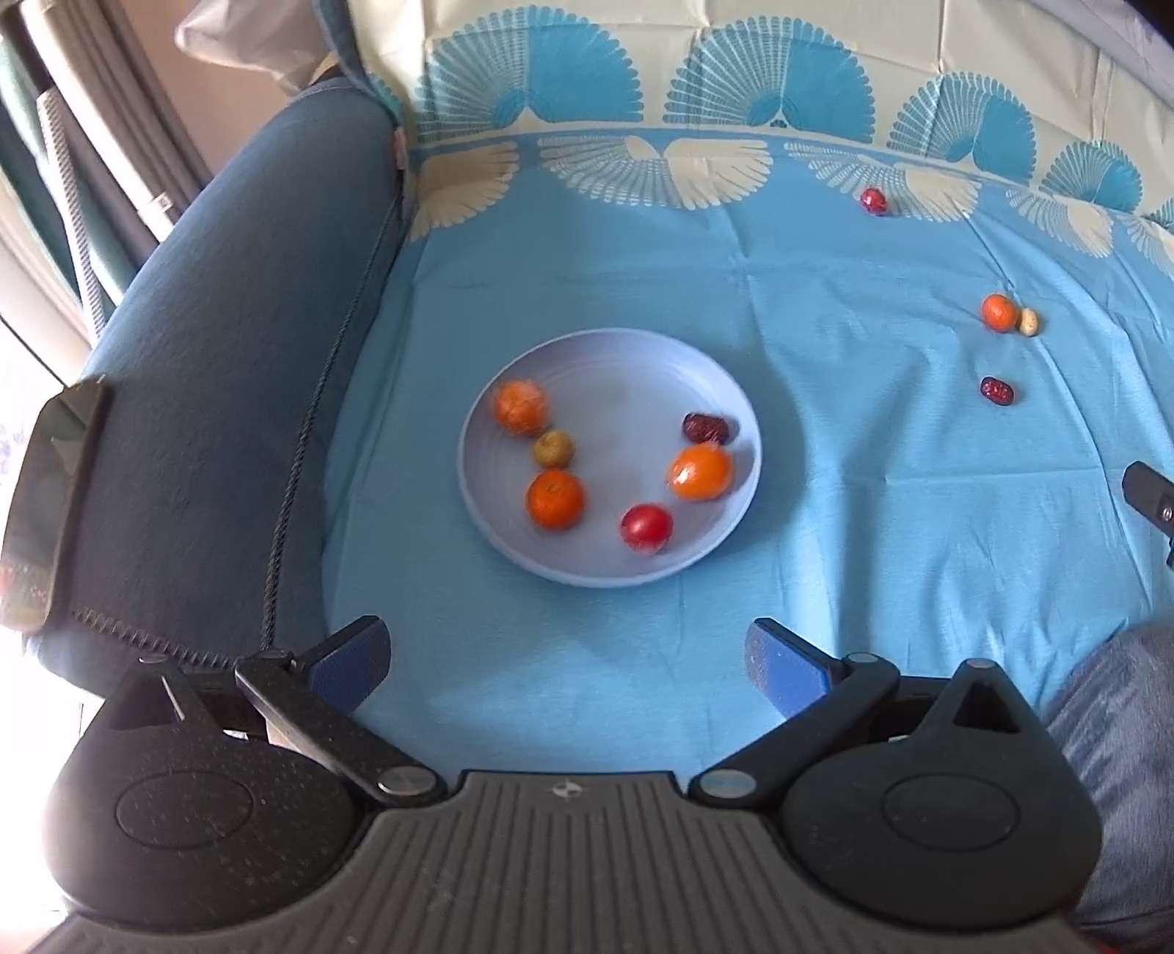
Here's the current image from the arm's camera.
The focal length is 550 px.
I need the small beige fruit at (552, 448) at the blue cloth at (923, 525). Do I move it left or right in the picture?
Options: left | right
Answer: right
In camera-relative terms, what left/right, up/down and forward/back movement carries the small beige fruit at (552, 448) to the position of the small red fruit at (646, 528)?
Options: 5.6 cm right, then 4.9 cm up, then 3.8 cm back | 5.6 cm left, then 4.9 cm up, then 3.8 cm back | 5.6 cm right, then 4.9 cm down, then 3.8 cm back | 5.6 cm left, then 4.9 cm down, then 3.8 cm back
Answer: 5.6 cm right, then 4.9 cm down, then 3.8 cm back
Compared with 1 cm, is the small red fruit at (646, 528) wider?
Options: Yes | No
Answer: Yes
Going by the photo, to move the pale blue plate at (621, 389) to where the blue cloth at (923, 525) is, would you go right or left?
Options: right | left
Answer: right
